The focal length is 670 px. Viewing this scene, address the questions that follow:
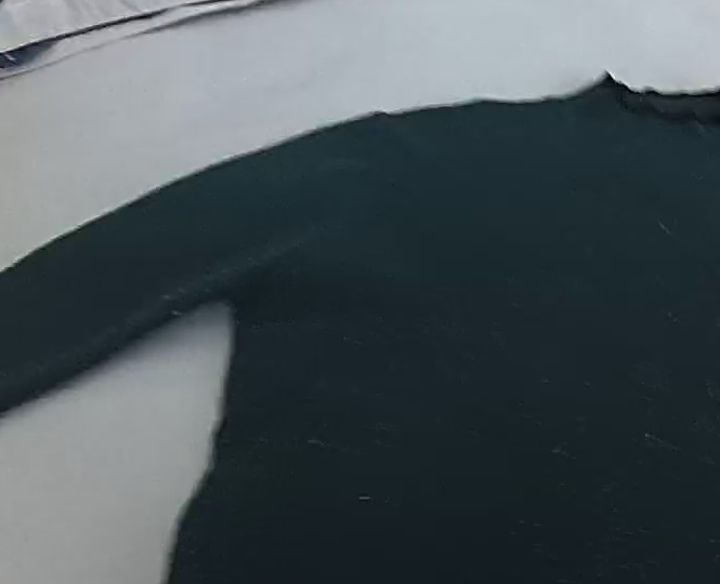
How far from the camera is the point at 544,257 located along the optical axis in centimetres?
31.2

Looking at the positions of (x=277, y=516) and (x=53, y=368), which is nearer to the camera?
(x=277, y=516)

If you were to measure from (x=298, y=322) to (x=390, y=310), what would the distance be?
0.137ft

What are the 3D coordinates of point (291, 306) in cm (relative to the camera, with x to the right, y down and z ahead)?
(-3.2, 0.6, 30.9)

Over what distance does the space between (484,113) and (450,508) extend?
291 millimetres

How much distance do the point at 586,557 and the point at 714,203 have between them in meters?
0.23

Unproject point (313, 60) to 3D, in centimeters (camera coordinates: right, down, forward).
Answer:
(-5.1, -20.3, 56.6)

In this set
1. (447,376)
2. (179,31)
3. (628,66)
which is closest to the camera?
(447,376)

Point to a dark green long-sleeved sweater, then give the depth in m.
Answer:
(646, 363), 0.256 m

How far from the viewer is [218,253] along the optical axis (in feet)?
1.13

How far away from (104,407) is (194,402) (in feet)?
0.16

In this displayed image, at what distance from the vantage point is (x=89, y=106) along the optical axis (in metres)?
0.58

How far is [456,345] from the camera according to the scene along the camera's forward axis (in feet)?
0.91

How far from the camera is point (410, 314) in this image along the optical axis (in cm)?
29.4

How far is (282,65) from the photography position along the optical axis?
0.57 meters

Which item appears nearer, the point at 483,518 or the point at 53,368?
the point at 483,518

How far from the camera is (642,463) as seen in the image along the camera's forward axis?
0.22 m

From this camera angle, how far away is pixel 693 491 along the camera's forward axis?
0.683 feet
